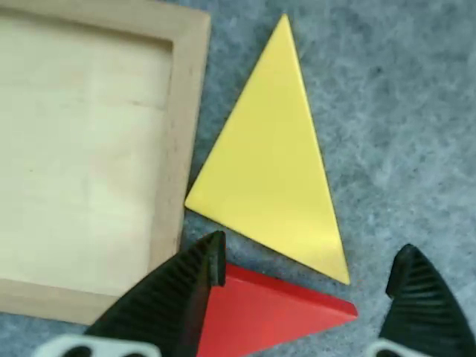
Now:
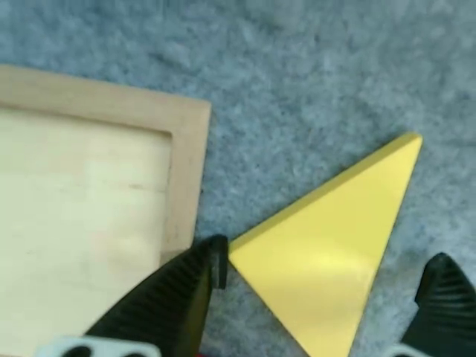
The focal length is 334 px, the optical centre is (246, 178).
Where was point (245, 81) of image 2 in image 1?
out of view
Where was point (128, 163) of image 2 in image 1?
[129, 77]
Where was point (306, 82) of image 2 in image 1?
out of view
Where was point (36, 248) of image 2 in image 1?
[39, 165]
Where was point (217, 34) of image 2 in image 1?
out of view
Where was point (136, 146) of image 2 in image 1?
[137, 60]
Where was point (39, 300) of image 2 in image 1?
[41, 220]
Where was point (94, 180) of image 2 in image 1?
[96, 94]
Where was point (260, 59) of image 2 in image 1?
out of view
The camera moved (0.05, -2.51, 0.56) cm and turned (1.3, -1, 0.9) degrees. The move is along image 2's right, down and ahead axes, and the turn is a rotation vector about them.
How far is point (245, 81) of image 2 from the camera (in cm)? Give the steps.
In image 1: out of view, so can't triangulate
Estimated depth ≈ 9.9 cm
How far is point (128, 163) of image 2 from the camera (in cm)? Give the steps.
In image 1: (129, 77)
Lens distortion: small
Corrected for the turn = (129, 77) rotated by (-1.3, 1, -0.9) degrees = (135, 88)
Parallax in y = 88 - 163 = -75 px
Pixels from centre = 88 - 178 = -90 px
Depth = (focal length · move down - pixels from centre · move ahead) / parallax = (334 · (-2.51) - (-90) · 0.56) / (-75) = (-838.34 - (-50.4)) / (-75) = -787.94 / (-75) = 10.5 cm
